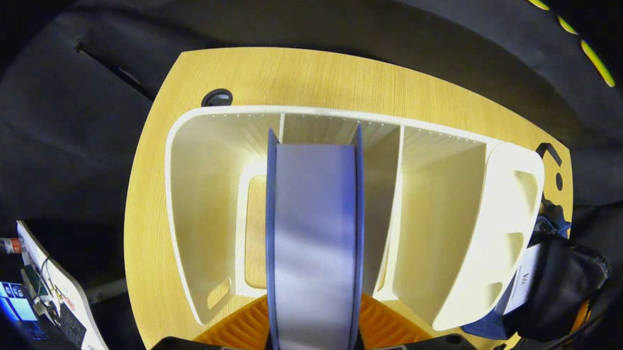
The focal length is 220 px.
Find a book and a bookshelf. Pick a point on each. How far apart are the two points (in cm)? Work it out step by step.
Book: at (313, 275), depth ≈ 10.0 cm
Bookshelf: at (483, 224), depth ≈ 14.3 cm
Difference in the image plane ≈ 13.9 cm
Depth difference = 14.3 - 10.0 = 4.3 cm
Distance = sqrt(difference in the image plane^2 + depth difference^2) = sqrt(13.9^2 + 4.3^2) = 14.5 cm
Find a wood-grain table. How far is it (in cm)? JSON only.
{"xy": [313, 78], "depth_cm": 31.1}
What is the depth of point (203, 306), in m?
0.18
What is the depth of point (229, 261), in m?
0.27
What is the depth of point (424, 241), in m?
0.23
